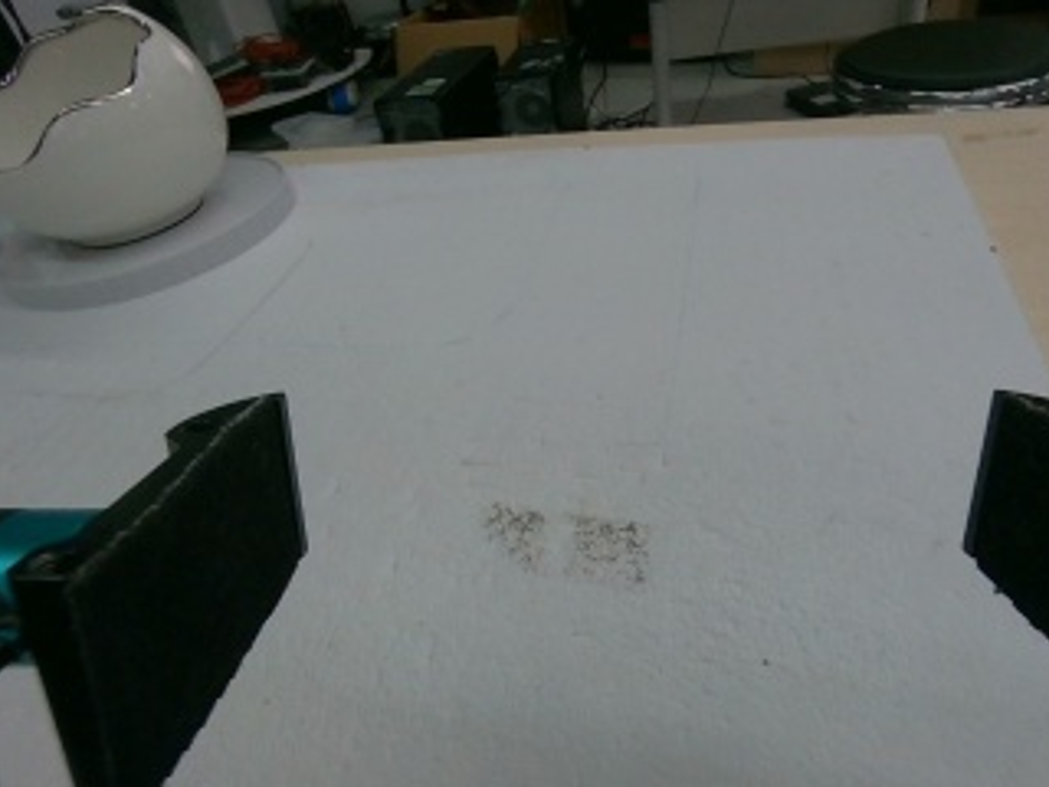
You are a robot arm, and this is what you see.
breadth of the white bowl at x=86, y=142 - 12.5 cm
